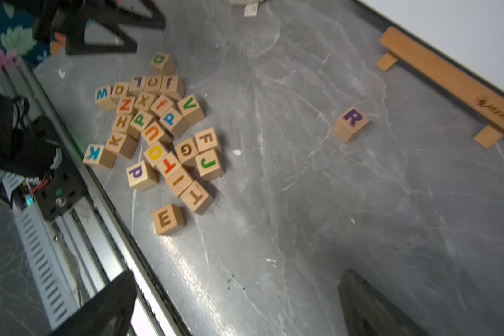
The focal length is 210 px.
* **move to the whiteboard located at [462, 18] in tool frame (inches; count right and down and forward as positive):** [10, -5, 9]
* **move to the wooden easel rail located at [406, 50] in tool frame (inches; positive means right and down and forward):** [9, -4, 10]
